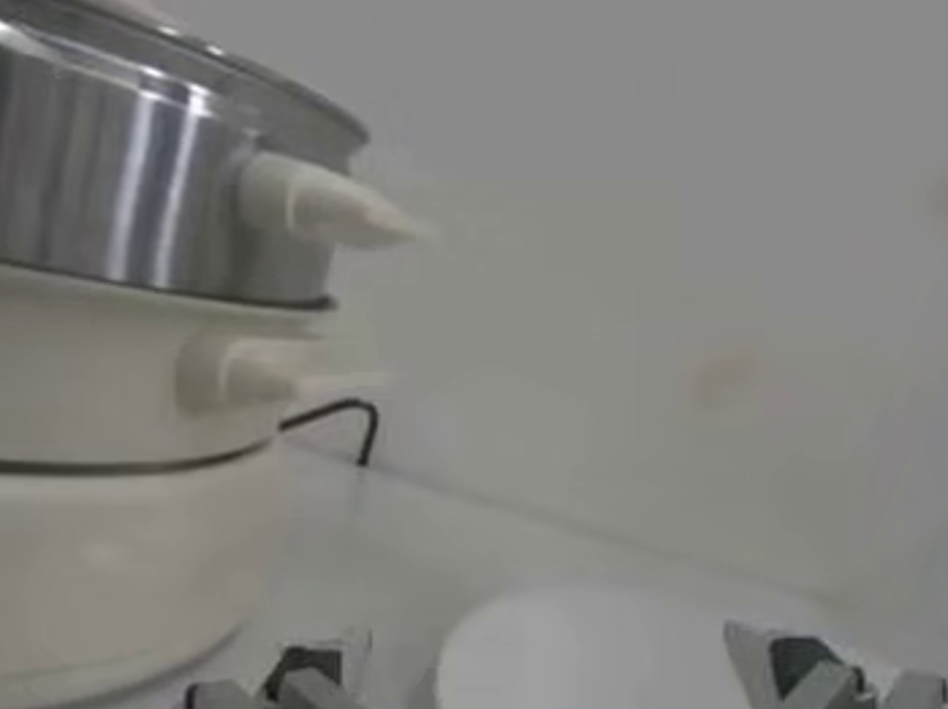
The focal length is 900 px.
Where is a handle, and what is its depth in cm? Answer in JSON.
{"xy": [300, 199], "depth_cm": 28.1}
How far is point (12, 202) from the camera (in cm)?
23.9
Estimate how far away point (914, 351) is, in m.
0.652
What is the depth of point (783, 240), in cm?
64.8
